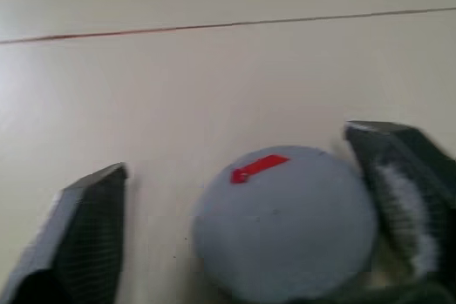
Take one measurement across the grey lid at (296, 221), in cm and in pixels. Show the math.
Physical span: about 4.3 cm
Edges: (194, 236), (374, 210)
Span in pixels = sqrt((374 - 194)^2 + (236 - 210)^2) = 182 px
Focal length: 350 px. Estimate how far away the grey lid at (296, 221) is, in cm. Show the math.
Depth = focal length * physical span / span in pixels = 350 * 4.3 / 182 = 8.3 cm
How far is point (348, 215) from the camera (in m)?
0.08
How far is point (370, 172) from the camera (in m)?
0.09
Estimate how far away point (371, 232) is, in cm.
7.5
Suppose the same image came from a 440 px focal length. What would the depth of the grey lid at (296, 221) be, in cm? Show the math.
Depth = focal length * physical span / span in pixels = 440 * 4.3 / 182 = 10.4 cm
